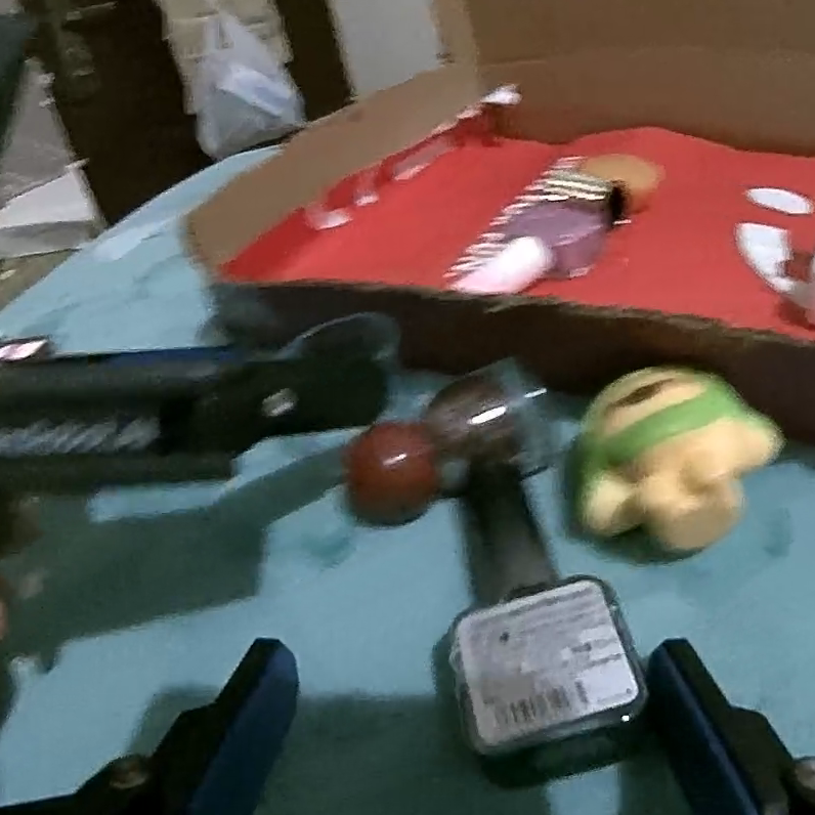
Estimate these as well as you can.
### If something is placed just left of the bear toy at <663, 452> in the picture, is it on the side of the bear toy at <663, 452> that faces the red ball at <392, 468>?
yes

### Turn the image a quarter turn anticlockwise: which of the bear toy at <663, 452> or the barcode label at <548, 679> is then nearer the right-hand edge?
the barcode label

### To shift the view from the bear toy at <663, 452> toward the red ball at <392, 468>, should the camera pan right or left?
left

### Pushing the barcode label at <548, 679> rightward: does that bring it nearer the image centre?
no

